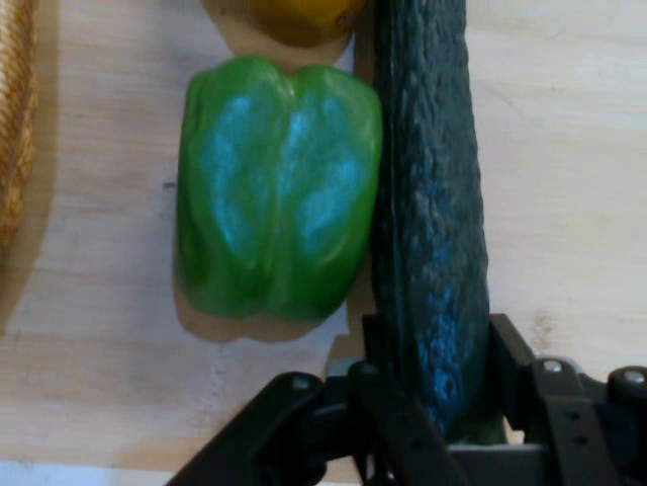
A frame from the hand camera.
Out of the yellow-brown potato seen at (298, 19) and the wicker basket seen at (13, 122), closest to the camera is the wicker basket.
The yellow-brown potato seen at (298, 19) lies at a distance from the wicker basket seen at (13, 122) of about 4 inches.
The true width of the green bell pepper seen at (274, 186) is 2 inches.
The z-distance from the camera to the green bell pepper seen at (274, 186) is 7 inches.
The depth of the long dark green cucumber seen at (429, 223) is 7 inches.
